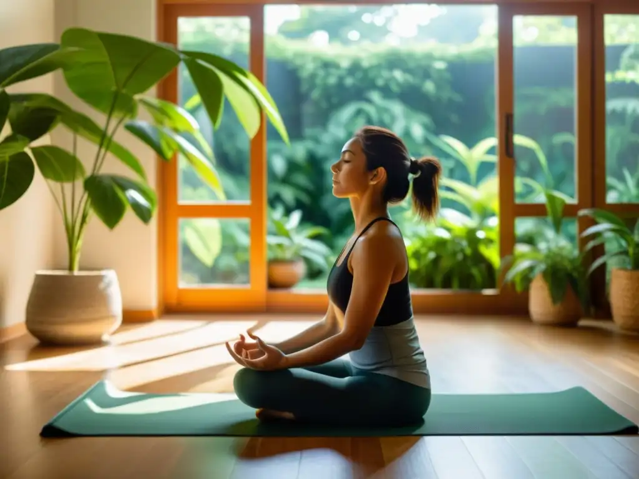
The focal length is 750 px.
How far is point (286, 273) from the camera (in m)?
5.176
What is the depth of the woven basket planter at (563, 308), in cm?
422.3
